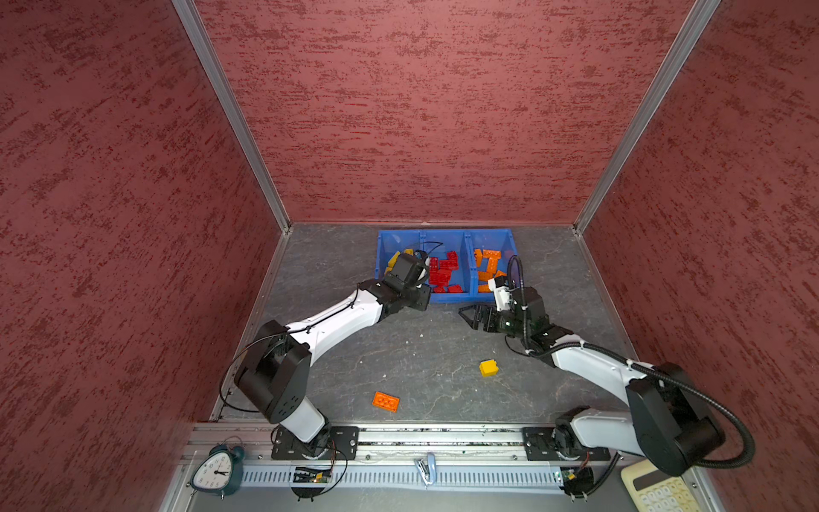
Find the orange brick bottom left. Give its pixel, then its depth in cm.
(389, 402), 81.0 cm
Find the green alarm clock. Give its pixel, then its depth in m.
(224, 462), 0.700 m
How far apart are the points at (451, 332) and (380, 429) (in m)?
0.330
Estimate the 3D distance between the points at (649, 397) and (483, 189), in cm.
82.9
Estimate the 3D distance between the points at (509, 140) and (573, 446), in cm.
83.6
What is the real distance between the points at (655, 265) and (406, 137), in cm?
82.3
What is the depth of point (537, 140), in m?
0.978
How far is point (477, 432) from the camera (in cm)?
78.8
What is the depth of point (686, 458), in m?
0.412
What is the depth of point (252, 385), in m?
0.460
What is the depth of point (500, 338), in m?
0.945
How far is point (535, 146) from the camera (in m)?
0.996
